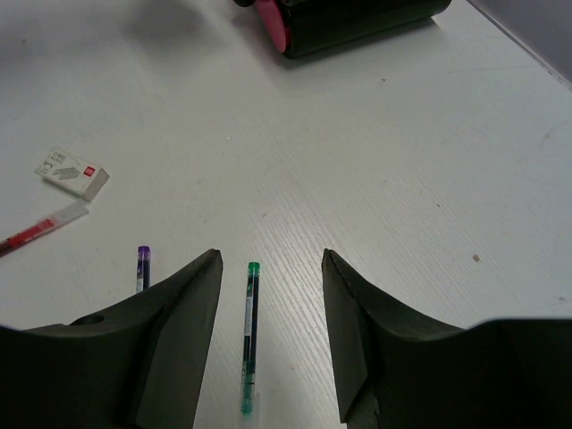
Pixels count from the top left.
What is the distance between the camera and the spot at pixel (521, 247), in m? Answer in JSON.
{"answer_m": 0.305}
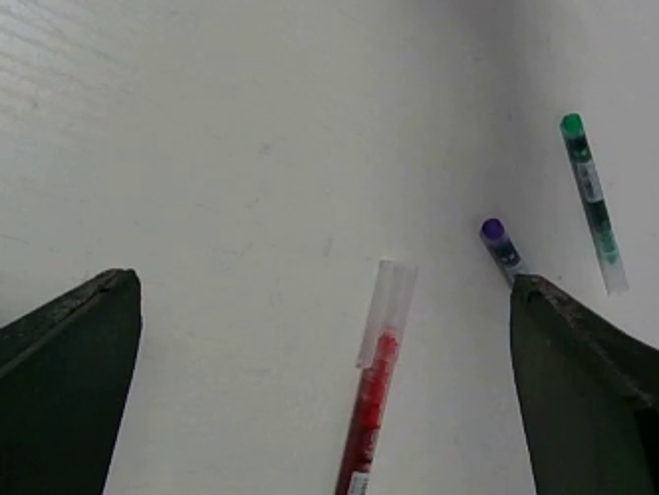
What is the distance between the camera and the spot at pixel (18, 283), in m? Answer in JSON.
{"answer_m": 0.200}
